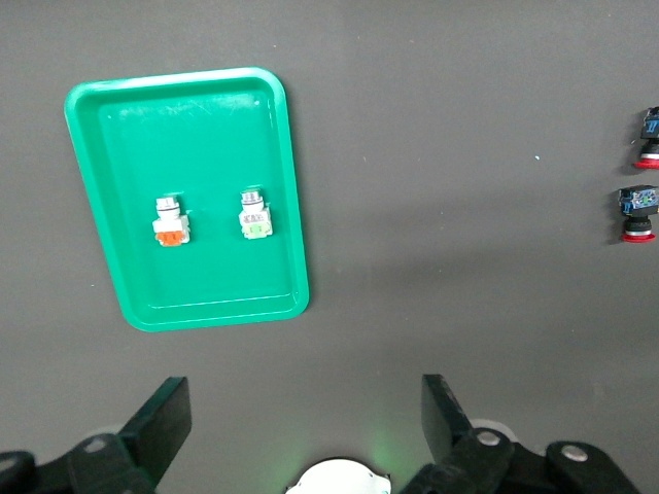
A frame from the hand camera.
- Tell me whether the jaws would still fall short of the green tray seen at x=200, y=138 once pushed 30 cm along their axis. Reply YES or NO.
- YES
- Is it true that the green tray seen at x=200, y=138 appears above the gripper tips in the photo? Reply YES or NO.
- YES
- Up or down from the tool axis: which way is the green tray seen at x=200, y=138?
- up
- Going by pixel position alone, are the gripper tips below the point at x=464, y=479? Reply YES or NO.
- NO
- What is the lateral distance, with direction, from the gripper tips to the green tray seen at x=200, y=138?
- left: 16.2 cm
